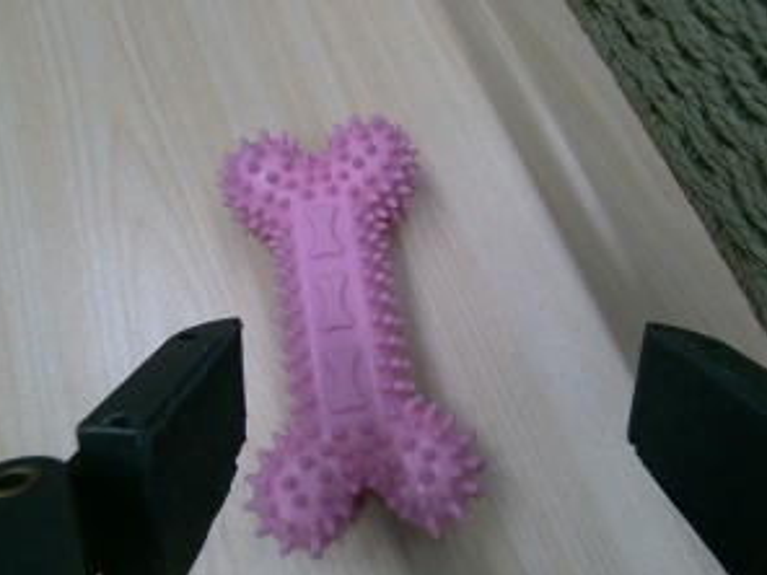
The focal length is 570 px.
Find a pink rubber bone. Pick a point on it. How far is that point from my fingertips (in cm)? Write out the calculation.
Where the fingertips would meet: pixel (427, 343), depth ≈ 11.2 cm
Pink rubber bone: pixel (369, 439), depth ≈ 13.3 cm
Forward = object depth − fingertip depth = 13.3 − 11.2 = 2.1 cm
Right of the fingertips ≈ -1.2 cm
Down from the fingertips ≈ 2.4 cm
Distance = √(forward² + right² + down²) = √(2.1² + (-1.2)² + 2.4²) = 3.4 cm
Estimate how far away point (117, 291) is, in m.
0.178
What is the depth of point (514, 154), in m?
0.188
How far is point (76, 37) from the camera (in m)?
0.211
